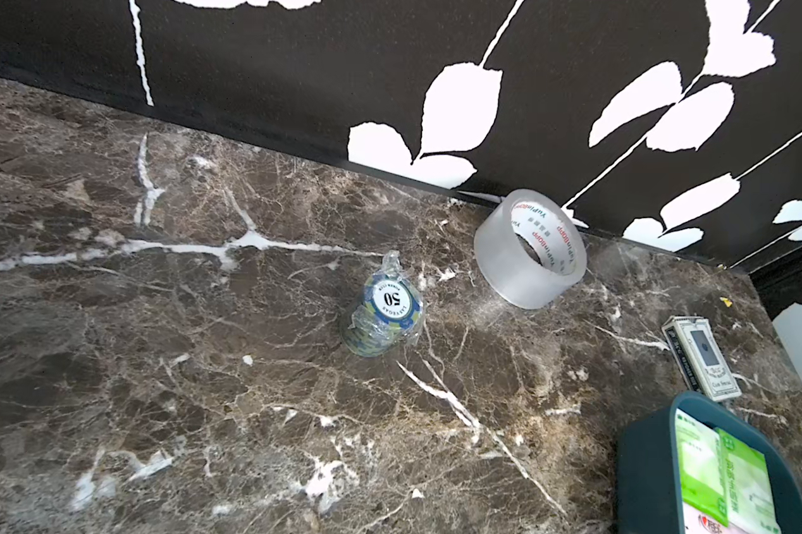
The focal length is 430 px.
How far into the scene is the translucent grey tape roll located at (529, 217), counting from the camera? Around 42.7 centimetres
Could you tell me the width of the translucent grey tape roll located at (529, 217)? Around 9.1 centimetres
